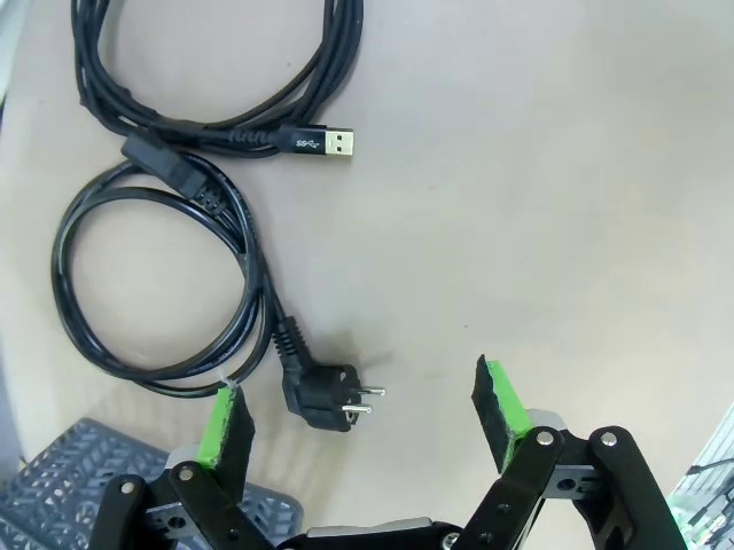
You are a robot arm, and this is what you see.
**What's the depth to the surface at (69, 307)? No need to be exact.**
23 cm

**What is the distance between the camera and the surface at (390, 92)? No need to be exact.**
19 cm

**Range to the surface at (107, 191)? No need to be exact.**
20 cm

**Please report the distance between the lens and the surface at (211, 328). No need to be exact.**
23 cm

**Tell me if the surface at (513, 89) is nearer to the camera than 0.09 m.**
No

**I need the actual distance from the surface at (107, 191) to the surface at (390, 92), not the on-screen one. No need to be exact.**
16 cm

